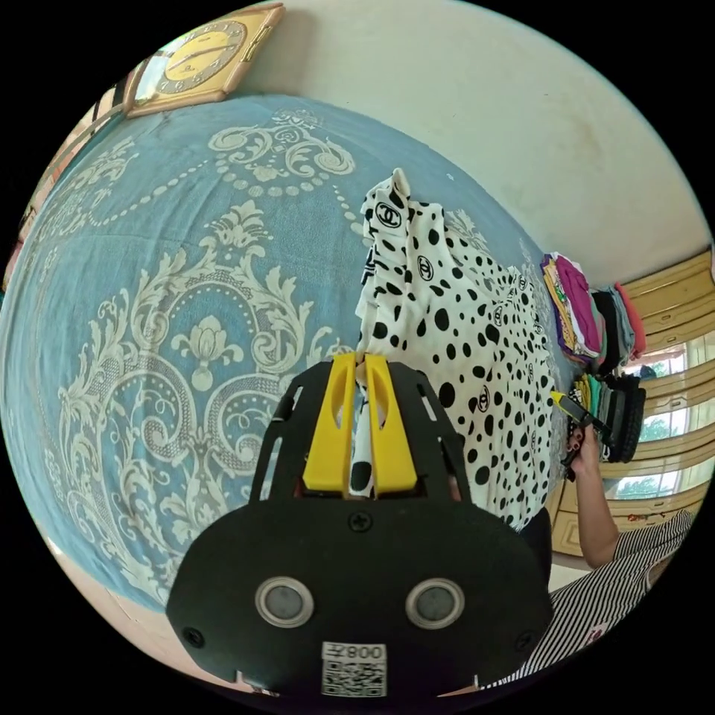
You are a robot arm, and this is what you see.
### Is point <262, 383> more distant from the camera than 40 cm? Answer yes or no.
no

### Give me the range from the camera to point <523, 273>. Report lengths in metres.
0.737 m

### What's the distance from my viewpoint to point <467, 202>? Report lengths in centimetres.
61.4 cm

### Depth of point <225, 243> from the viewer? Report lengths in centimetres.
25.6 cm

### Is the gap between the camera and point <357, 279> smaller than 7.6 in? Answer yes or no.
no

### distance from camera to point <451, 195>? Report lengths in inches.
22.4 in

